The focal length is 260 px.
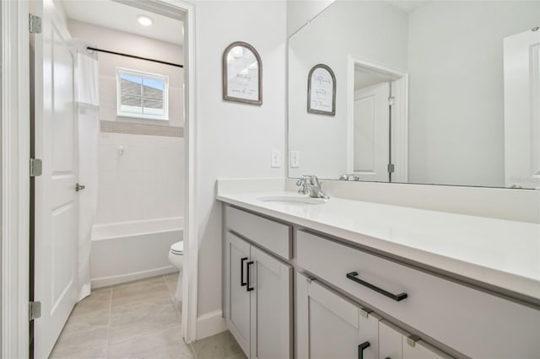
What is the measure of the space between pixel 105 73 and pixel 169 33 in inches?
32.3

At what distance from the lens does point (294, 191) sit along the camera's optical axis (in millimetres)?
1771

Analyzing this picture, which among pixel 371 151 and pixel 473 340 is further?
pixel 371 151

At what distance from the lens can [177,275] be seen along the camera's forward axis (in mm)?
2557

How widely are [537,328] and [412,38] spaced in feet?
3.59

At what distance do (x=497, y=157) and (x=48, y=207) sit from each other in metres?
1.99

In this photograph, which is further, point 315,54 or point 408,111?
point 315,54

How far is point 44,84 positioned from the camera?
1282 mm

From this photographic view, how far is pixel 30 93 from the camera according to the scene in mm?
1325

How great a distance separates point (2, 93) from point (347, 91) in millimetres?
1642

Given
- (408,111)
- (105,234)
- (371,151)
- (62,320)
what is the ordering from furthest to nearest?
(105,234)
(62,320)
(371,151)
(408,111)

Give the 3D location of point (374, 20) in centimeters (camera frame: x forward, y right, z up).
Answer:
(127, 51, 78)

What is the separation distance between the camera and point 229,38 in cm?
165

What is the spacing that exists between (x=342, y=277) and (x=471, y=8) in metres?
1.02

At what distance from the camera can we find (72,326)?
1688 millimetres

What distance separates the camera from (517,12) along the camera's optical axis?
791 mm

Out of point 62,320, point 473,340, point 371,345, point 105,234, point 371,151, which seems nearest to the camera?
point 473,340

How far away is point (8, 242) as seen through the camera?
1155 millimetres

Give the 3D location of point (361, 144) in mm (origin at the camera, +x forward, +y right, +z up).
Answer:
(1368, 484, 185)

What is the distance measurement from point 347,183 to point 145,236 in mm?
1984

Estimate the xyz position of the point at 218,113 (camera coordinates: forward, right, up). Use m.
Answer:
(1.62, -0.32, 0.41)

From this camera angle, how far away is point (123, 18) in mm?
2561
